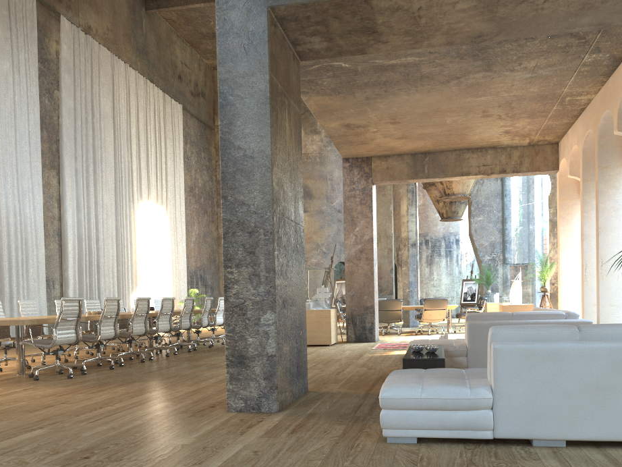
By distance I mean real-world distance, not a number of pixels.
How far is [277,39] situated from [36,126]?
12.1 m

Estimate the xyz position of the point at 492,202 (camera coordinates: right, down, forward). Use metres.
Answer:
(5.50, -0.93, 18.24)

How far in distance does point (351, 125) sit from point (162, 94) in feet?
46.3

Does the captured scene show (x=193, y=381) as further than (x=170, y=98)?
No

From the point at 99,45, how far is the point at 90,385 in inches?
574

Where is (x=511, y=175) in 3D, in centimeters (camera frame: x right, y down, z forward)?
(401, -115, 1209)

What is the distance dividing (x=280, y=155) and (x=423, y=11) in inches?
65.2

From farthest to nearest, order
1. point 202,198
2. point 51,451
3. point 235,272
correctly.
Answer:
1. point 202,198
2. point 235,272
3. point 51,451

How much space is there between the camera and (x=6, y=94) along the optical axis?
47.4 ft

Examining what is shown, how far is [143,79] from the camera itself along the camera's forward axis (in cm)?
2128

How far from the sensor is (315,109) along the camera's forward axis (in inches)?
375

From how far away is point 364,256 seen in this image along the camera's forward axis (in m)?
12.4

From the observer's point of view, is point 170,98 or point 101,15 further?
point 170,98

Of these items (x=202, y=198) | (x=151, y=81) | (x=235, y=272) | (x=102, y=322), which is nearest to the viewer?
(x=235, y=272)

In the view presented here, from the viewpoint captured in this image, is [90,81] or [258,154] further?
[90,81]

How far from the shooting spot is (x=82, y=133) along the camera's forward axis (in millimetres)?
17277

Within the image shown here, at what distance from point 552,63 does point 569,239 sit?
4799mm

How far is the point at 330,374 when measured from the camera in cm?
702

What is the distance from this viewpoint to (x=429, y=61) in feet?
25.5

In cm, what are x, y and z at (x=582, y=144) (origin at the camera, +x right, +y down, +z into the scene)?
(444, -144, 992)

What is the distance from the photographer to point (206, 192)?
26.6 metres

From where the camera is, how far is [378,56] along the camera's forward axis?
7.57 m

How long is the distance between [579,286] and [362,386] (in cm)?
726
